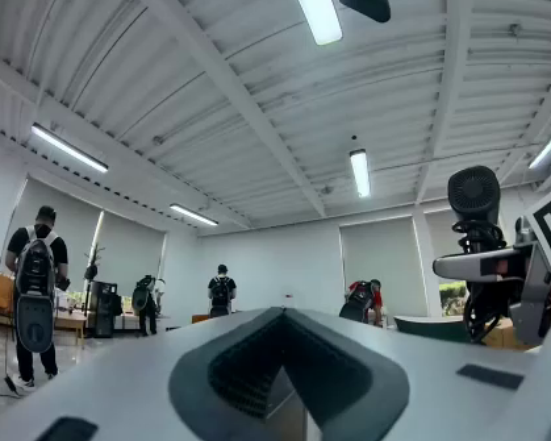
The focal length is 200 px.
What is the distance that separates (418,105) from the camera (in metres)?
1.63

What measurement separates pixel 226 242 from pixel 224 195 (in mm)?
1880

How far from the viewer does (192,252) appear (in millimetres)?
5428

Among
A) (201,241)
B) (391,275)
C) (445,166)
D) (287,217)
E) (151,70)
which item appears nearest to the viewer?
(151,70)

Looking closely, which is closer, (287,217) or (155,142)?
(155,142)

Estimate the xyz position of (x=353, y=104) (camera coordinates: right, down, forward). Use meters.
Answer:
(0.772, -1.158, 1.732)

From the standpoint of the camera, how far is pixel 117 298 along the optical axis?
336.8 centimetres

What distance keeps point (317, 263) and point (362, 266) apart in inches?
35.81

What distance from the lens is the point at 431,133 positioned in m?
1.93

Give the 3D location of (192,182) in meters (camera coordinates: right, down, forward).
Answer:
(-1.393, -0.636, 3.172)

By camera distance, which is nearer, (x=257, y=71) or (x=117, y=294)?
(x=257, y=71)

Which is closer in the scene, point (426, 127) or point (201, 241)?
point (426, 127)

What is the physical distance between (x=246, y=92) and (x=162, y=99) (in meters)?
0.89

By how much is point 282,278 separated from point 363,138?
3.19m

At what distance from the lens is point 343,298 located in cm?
360.9

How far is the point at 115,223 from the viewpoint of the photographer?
12.444ft

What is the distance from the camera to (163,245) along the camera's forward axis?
4.78 metres

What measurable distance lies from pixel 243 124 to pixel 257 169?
0.88 meters

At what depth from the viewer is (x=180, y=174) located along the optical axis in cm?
296.2

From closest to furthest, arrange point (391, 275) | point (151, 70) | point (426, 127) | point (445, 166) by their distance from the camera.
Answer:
1. point (151, 70)
2. point (426, 127)
3. point (445, 166)
4. point (391, 275)

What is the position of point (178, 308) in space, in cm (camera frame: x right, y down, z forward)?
(-256.2, 232.9, 472.7)

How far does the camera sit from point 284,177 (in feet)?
9.95

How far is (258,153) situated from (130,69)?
170.8cm
